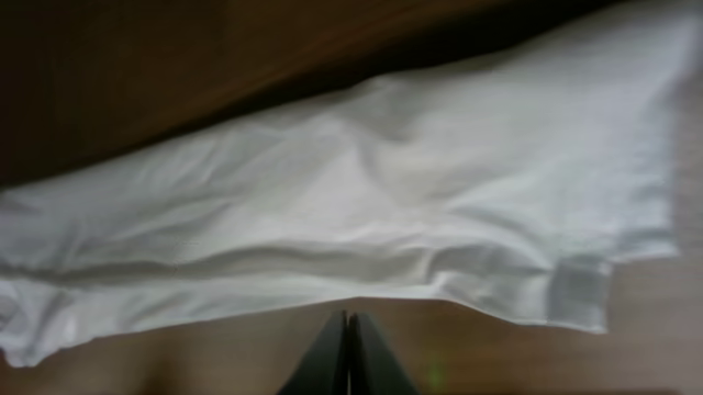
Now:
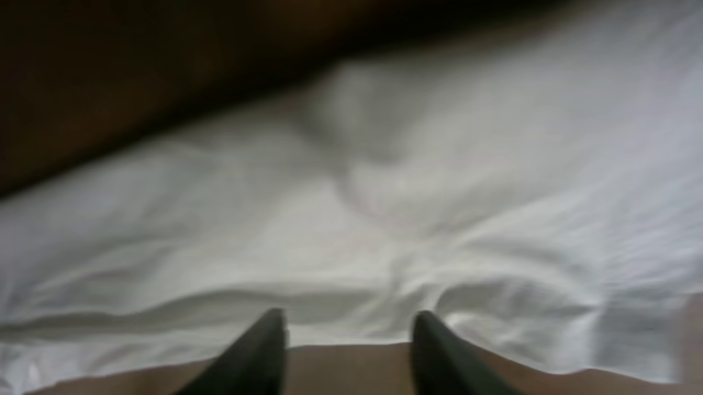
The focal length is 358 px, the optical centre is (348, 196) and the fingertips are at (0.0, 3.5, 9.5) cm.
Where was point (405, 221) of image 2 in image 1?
[408, 191]
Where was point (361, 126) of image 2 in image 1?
[383, 116]
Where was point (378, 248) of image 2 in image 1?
[387, 213]
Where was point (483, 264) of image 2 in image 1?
[465, 230]
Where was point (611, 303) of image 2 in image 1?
[558, 267]
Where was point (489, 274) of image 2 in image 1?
[469, 239]
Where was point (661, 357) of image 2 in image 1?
[595, 308]
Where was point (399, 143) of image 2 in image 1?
[407, 130]
